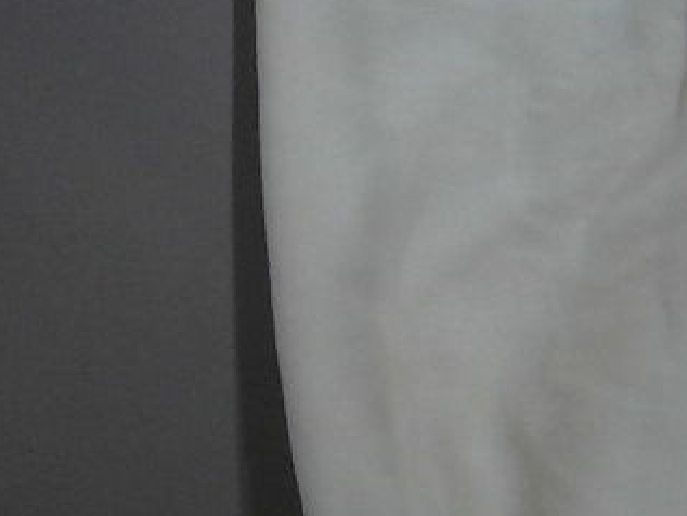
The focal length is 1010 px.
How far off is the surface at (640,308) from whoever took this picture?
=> about 0.189 m
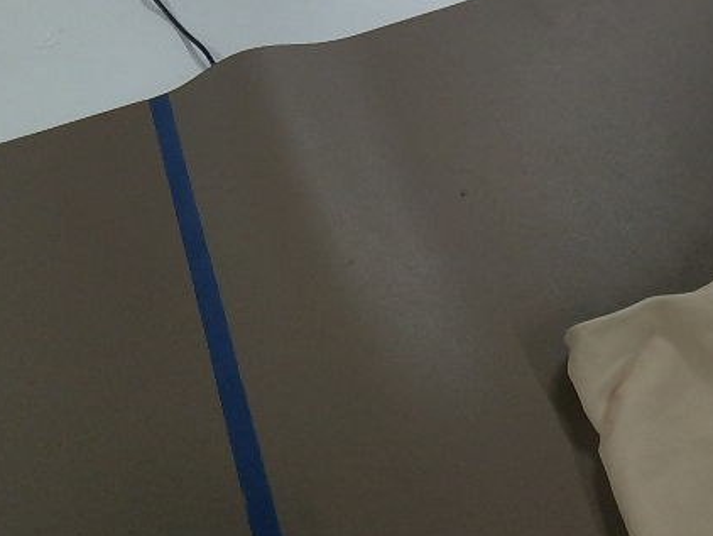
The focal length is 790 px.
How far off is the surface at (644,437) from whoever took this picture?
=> about 0.286 m
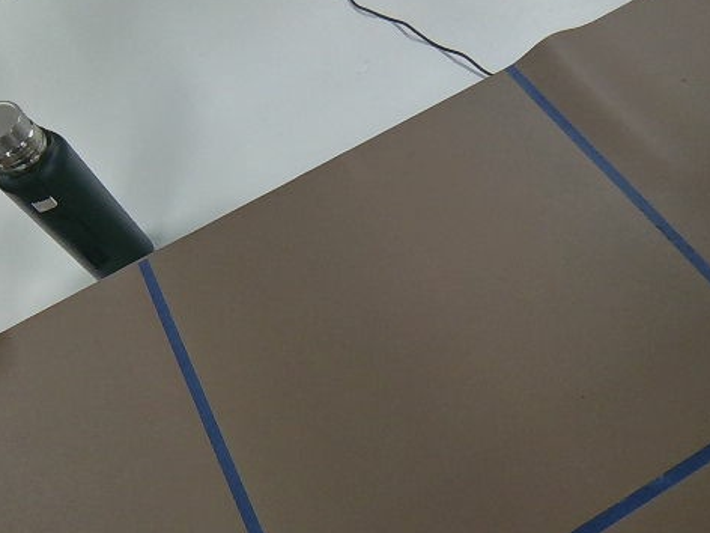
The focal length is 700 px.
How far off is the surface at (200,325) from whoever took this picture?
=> about 0.615 m
